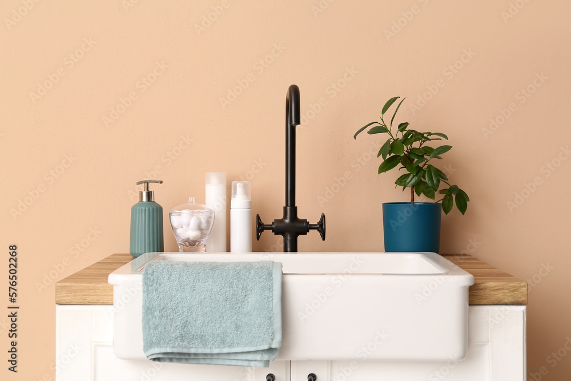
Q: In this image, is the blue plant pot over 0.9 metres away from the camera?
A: yes
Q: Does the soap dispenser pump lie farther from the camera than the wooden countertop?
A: yes
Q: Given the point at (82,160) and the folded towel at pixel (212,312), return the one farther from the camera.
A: the point at (82,160)
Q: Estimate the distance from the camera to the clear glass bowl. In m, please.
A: approx. 1.53 metres
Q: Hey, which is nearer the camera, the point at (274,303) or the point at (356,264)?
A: the point at (274,303)
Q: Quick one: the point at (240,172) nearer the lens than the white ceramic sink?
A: no
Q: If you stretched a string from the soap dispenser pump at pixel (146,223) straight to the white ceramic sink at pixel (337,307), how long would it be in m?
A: approx. 0.56 metres
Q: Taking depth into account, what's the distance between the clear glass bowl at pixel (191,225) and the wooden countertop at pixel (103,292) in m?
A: approx. 0.31 metres
